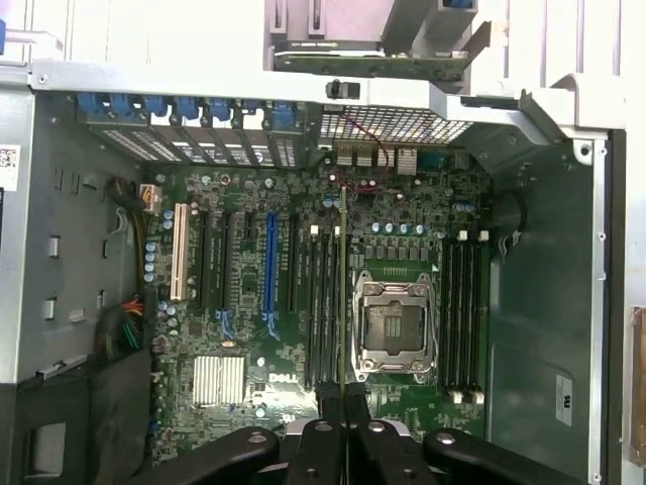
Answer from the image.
What's the camera's distance to the socket at (394, 322)?
Its depth is about 370 mm.
is the camera less than 600 mm away from the spot at (388, 303)
Yes
How far apart, point to point, are the spot at (611, 330) and the socket at (394, 322)?
They're about 176 mm apart.
